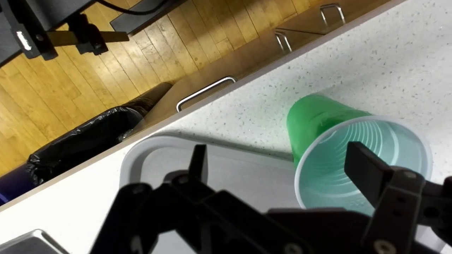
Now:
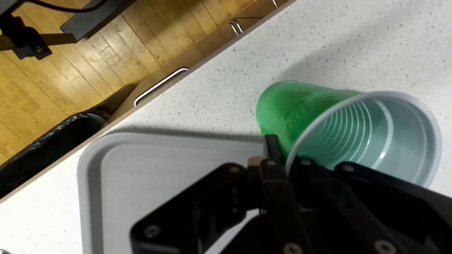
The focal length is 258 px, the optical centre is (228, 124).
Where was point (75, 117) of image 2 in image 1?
[115, 109]
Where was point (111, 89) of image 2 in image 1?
[147, 85]
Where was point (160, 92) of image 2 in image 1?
[209, 101]
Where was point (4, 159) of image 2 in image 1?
[44, 140]
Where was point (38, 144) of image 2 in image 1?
[78, 130]
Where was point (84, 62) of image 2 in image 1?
[126, 56]
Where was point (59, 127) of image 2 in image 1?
[99, 118]
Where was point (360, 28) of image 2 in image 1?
[425, 58]
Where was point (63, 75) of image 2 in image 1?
[106, 67]
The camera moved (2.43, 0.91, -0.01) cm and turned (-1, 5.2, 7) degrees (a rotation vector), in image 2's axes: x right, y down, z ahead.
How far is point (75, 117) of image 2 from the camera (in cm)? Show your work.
Same point in image 1: (115, 109)
Lens distortion: small
Without the rotation = (115, 109) rotated by (1, -5.2, -7) degrees = (84, 120)
Shift in x = 84 − 75 = 9 px, too small to triangulate
Depth ≈ 63.0 cm
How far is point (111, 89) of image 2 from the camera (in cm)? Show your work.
Same point in image 1: (147, 85)
Lens distortion: small
Without the rotation = (147, 85) rotated by (1, -5.2, -7) degrees = (116, 91)
Shift in x = 116 − 111 = 5 px, too small to triangulate
Depth ≈ 111.4 cm
